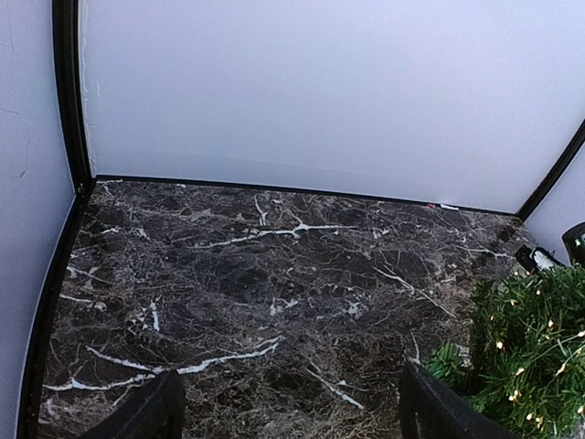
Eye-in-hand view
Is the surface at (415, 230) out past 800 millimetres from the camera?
no

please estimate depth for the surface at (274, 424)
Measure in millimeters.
288 millimetres

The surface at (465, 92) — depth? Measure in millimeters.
510 millimetres

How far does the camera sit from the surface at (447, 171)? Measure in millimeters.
650 millimetres

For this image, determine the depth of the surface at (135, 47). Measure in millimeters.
369 millimetres

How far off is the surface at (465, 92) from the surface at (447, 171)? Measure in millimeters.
197 millimetres

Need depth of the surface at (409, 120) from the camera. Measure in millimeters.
540 millimetres

